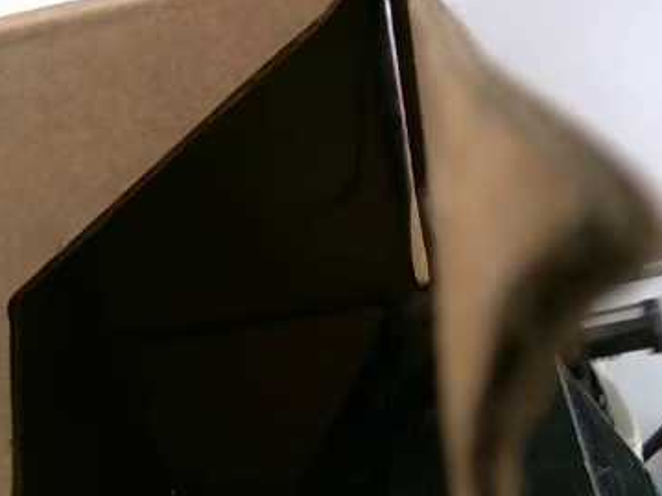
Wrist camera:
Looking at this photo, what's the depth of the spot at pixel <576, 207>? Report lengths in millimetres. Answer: About 67 millimetres.
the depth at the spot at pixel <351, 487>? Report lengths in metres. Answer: About 0.066 metres.
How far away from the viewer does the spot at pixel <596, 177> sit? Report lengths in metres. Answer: About 0.068 metres.
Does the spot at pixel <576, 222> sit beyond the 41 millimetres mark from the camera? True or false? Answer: True.
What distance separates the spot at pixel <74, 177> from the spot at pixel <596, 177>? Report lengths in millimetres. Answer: About 47 millimetres.
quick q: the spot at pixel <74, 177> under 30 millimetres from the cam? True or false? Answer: False.
